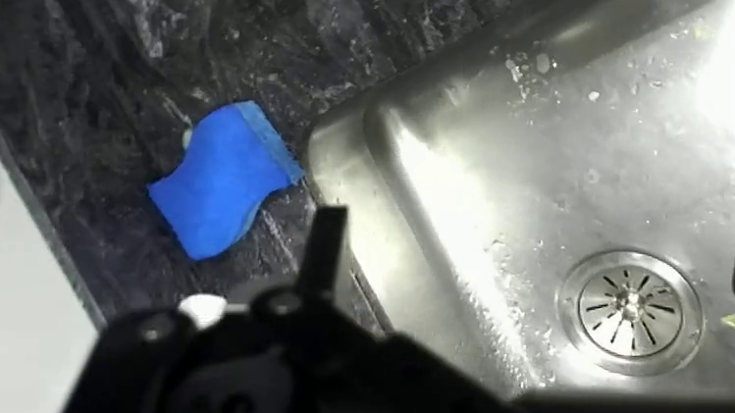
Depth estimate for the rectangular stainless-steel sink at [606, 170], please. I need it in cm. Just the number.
55.8
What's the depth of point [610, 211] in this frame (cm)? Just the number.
57.1
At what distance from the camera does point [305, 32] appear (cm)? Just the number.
47.2
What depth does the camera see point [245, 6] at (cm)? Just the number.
48.4
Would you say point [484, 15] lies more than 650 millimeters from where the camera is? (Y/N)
N.
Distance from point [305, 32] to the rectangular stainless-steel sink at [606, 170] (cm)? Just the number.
26.0
